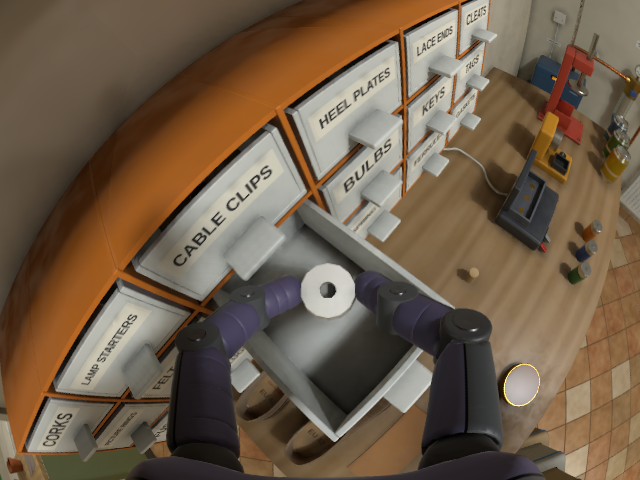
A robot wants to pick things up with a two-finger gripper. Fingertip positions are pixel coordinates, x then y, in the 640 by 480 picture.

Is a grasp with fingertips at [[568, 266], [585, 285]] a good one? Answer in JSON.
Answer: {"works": true}

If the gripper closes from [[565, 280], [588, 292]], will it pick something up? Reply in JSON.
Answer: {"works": false, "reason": "slips"}

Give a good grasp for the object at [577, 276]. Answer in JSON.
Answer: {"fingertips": [[573, 262], [583, 284]]}

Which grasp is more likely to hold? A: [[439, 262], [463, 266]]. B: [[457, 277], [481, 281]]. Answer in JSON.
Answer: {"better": "B", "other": "misses"}

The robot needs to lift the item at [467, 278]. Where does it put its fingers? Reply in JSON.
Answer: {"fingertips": [[462, 270], [477, 284]]}

